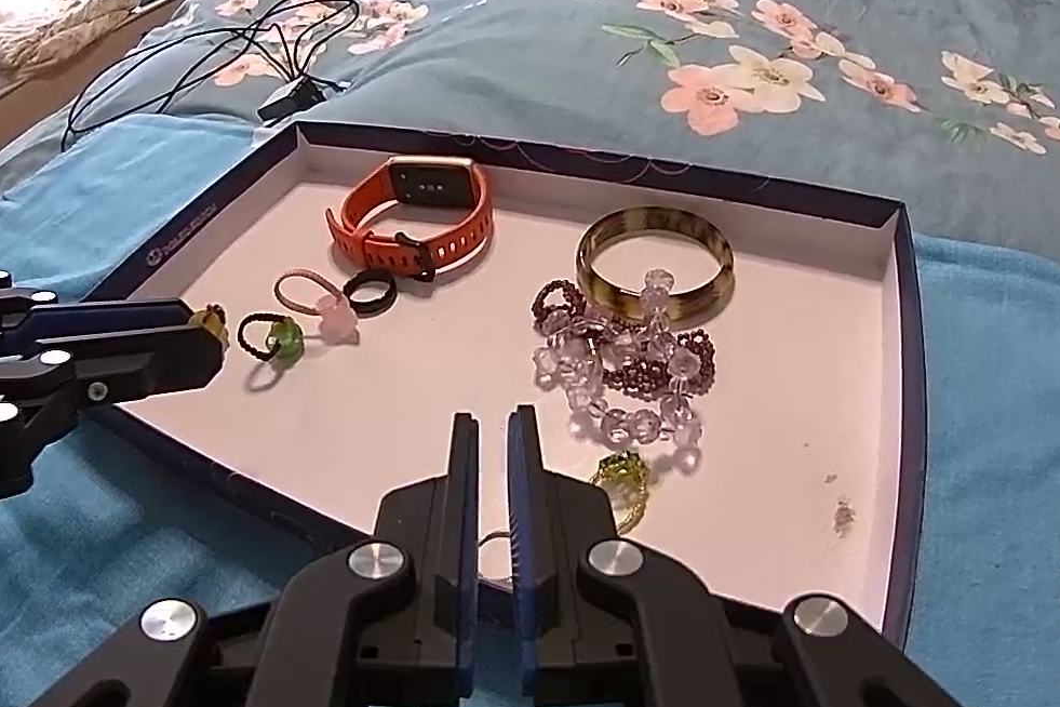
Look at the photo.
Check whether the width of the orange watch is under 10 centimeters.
yep
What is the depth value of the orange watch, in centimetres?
around 29.8 centimeters
